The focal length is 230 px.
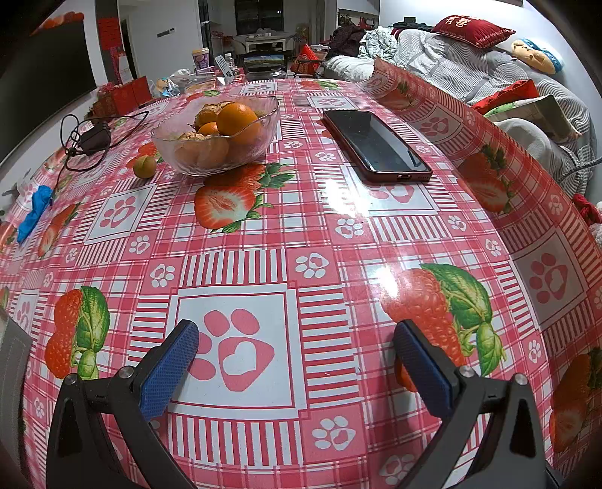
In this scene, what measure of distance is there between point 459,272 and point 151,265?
0.21m

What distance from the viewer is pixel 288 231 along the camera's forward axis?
0.15m

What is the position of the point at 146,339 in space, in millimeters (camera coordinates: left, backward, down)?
(84, -105, 47)

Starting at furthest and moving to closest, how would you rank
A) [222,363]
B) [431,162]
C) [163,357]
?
[431,162] > [222,363] > [163,357]

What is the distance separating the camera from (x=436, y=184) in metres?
0.18

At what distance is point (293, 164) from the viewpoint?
19.5 cm

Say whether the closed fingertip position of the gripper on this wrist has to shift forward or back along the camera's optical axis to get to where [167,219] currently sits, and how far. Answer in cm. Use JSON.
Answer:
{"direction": "forward", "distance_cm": 2.8}

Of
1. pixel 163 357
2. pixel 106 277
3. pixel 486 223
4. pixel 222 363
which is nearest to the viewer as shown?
pixel 163 357

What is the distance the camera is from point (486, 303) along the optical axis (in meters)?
0.11

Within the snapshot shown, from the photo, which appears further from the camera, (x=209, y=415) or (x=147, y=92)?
(x=147, y=92)

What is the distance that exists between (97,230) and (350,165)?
246 millimetres

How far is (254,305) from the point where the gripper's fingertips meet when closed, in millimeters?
26

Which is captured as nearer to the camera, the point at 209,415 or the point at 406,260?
the point at 209,415

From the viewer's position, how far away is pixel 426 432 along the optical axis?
2.97 inches

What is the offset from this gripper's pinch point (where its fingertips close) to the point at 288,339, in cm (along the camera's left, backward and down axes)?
(0.3, 2.2, 0.6)

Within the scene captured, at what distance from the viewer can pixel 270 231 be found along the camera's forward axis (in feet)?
0.49

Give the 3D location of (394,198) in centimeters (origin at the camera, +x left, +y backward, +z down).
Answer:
(-7.9, -17.0, -4.6)

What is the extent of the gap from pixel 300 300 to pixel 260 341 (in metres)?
0.03

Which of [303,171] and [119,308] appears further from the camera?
[303,171]

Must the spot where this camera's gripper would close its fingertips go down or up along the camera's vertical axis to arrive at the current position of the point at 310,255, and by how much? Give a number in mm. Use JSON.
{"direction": "up", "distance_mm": 35}

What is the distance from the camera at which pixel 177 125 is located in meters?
0.19

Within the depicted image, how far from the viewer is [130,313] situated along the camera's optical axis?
0.11 m

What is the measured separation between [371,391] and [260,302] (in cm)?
7.3

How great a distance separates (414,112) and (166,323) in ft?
1.30

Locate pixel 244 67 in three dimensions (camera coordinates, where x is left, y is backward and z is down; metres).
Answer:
(0.194, -0.645, -0.716)

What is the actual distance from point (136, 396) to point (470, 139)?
0.35 m

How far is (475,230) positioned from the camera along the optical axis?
0.15 metres
